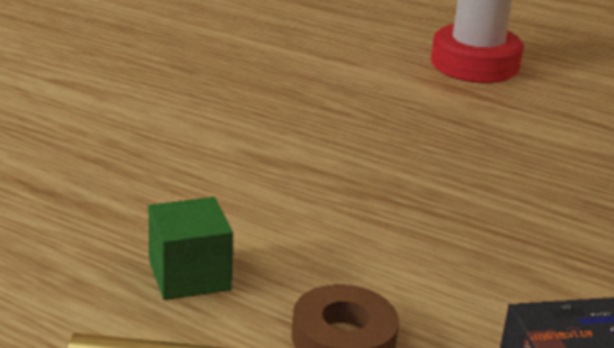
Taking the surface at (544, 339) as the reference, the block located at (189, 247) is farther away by 118 mm.
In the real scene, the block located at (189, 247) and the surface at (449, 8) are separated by 695 mm, point to point.
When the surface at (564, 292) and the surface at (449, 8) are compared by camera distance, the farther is the surface at (449, 8).
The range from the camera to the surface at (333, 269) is 743 mm.
